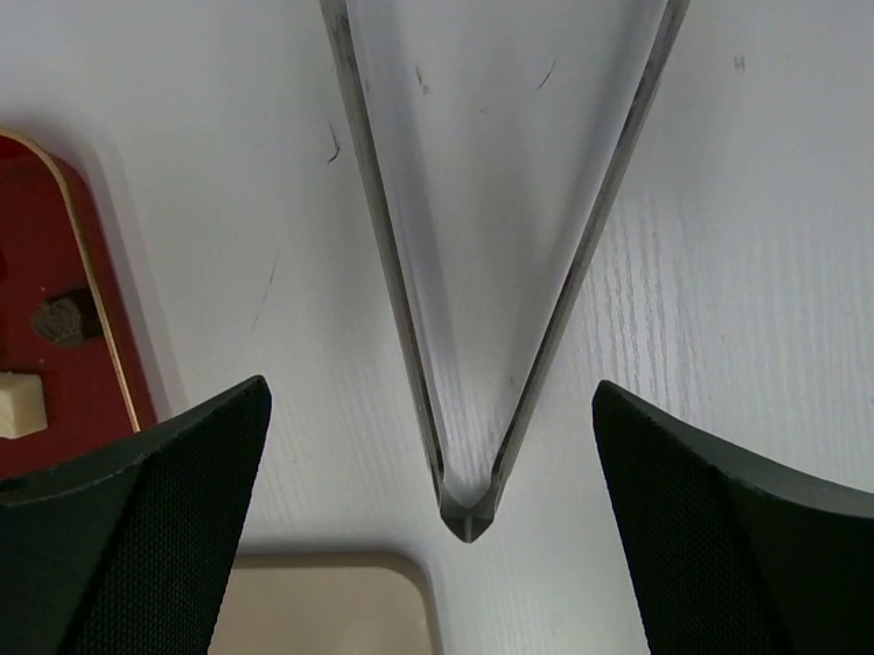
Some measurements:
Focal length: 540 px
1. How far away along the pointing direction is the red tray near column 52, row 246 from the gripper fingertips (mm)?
About 91 millimeters.
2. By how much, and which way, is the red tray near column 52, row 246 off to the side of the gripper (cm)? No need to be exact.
Left 17 centimeters.
